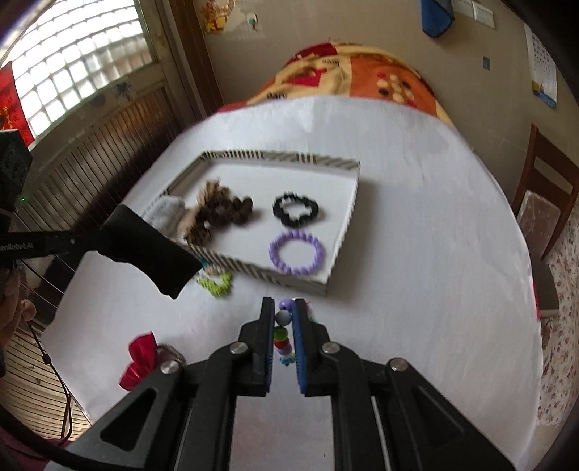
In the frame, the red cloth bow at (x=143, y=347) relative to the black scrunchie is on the left.
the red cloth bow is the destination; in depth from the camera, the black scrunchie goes closer
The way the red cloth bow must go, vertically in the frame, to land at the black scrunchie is up.
